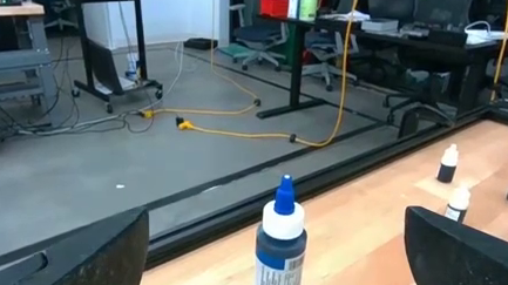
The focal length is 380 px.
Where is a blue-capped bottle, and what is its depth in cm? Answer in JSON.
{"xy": [280, 233], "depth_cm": 24.4}
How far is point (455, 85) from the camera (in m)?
3.145
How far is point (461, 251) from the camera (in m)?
0.081
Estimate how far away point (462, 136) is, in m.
0.623
